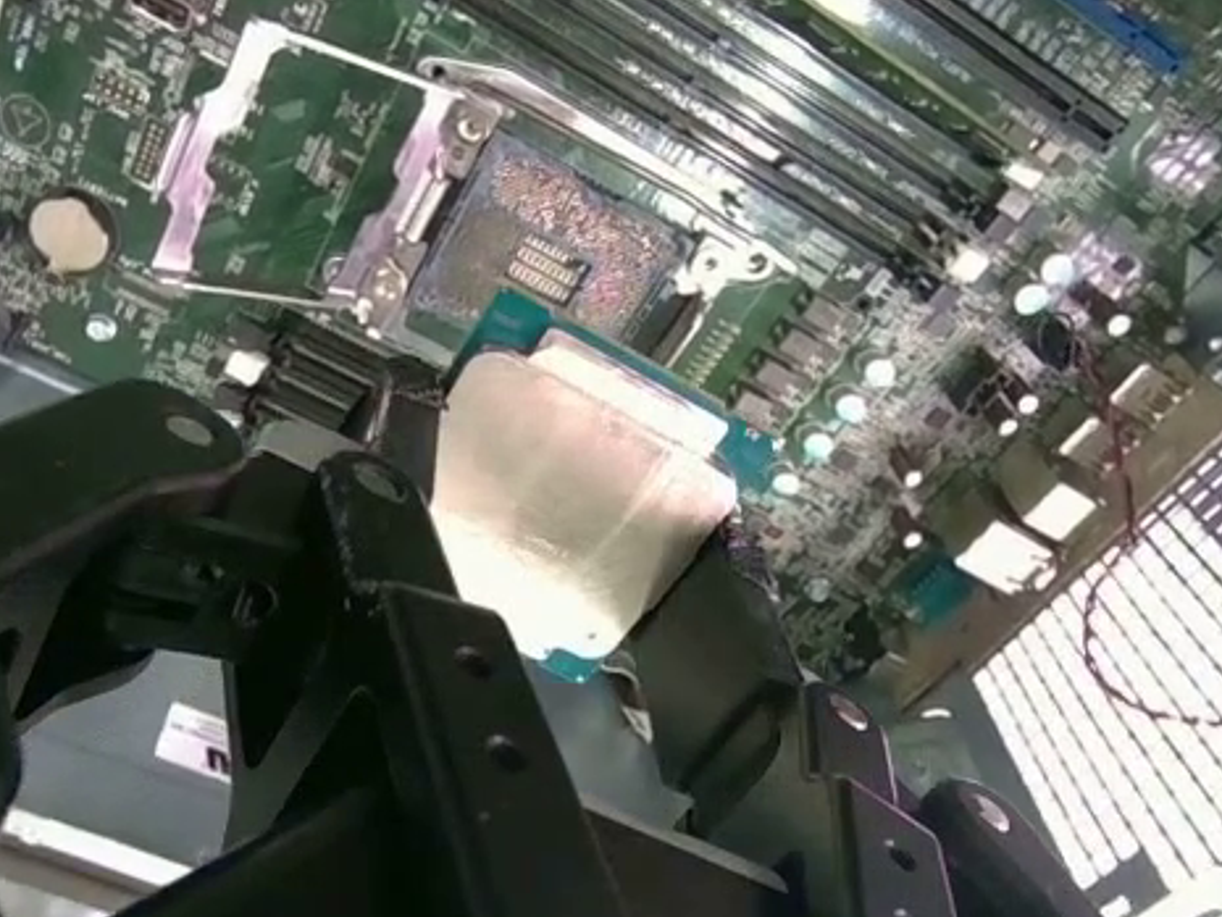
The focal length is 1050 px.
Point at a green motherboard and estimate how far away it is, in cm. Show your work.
Location: (894, 182)
Edge pixels: (6, 299), (1181, 299)
Apparent span = 1181 − 6 = 1175 px
Physical span ≈ 31.6 cm
Distance from the camera = focal length × physical span ÷ apparent span = 1050 × 31.6 ÷ 1175 = 28.2 cm
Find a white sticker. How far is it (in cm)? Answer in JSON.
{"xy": [193, 742], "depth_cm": 22.5}
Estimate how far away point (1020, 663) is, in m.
0.29
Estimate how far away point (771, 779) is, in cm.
11.2
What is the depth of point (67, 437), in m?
0.09
